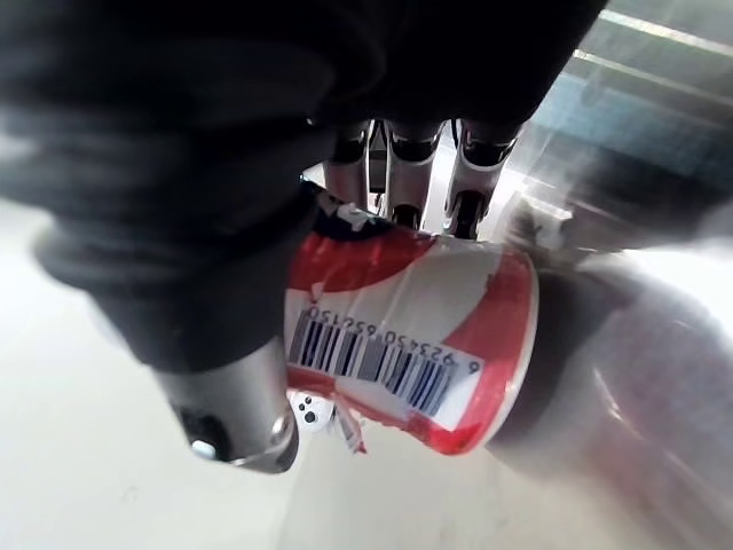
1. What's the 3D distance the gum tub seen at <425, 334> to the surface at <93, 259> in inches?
around 3.0 inches
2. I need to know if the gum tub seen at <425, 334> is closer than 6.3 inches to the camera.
yes
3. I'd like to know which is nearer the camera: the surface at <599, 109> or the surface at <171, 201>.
the surface at <171, 201>
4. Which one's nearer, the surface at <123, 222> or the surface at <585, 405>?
the surface at <123, 222>
